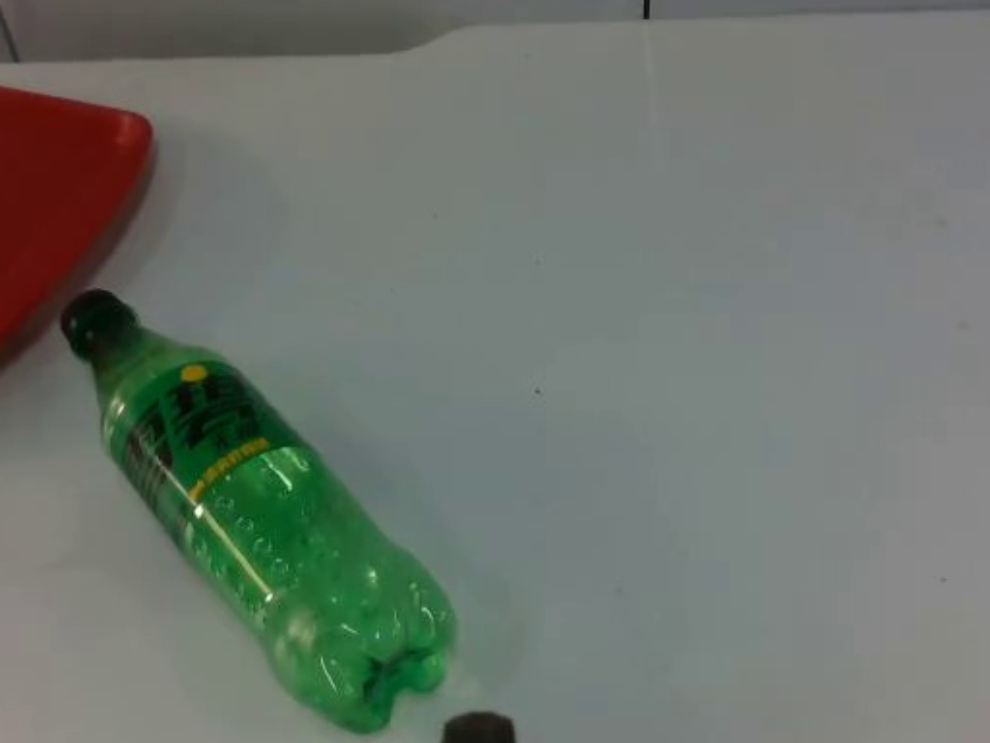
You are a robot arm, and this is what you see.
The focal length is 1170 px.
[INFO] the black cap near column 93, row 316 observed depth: 51.9cm
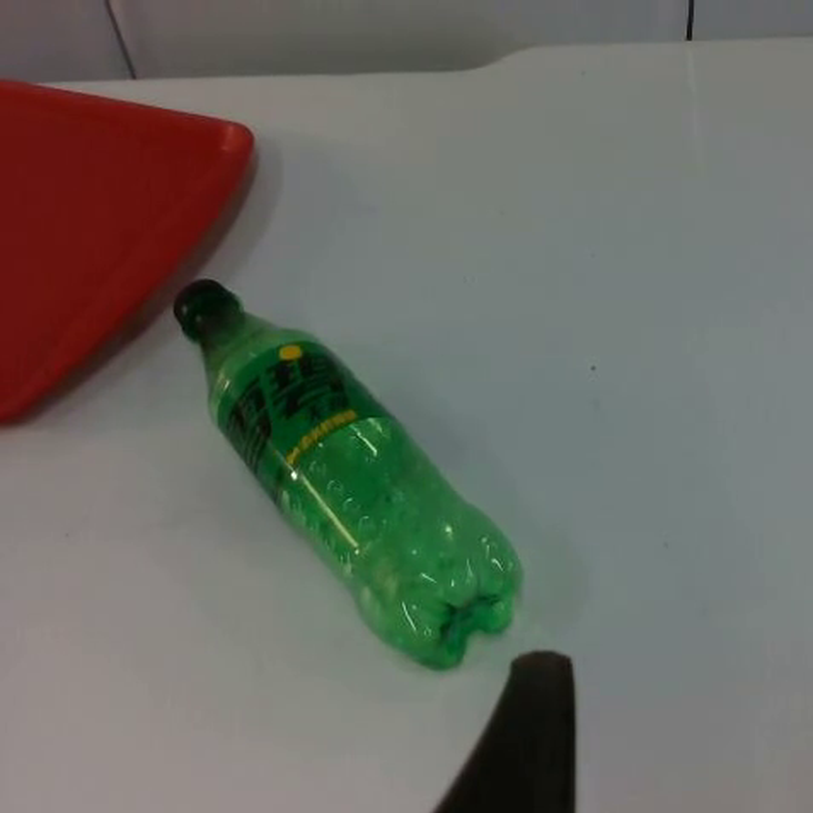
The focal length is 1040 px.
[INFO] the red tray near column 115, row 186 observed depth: 63.4cm
